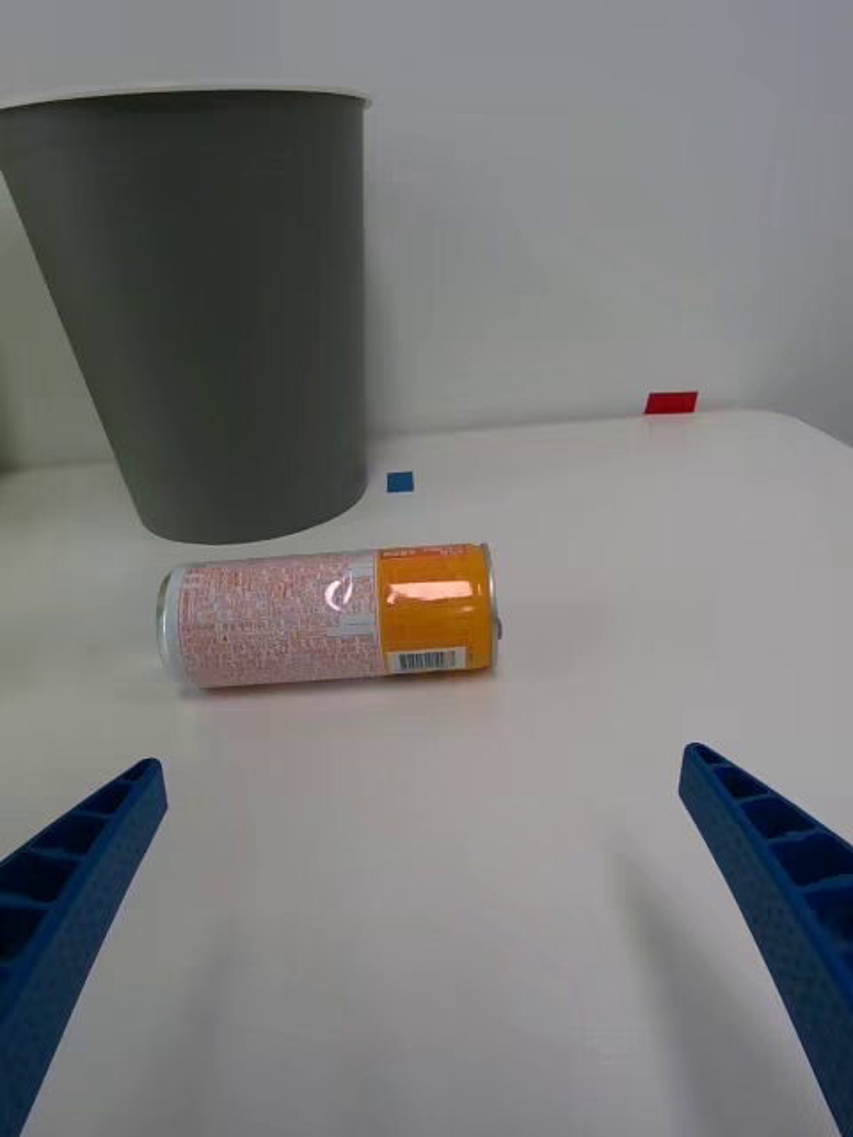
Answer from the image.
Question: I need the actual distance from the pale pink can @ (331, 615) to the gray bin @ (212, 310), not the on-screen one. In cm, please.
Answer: My estimate is 18.2 cm.

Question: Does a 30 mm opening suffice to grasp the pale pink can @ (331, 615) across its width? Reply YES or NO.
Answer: NO

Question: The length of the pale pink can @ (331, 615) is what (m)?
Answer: It comes to about 0.131 m.

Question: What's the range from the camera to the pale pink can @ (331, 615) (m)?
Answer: About 0.270 m.

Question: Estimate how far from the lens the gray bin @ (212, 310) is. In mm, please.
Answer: About 349 mm from the camera.

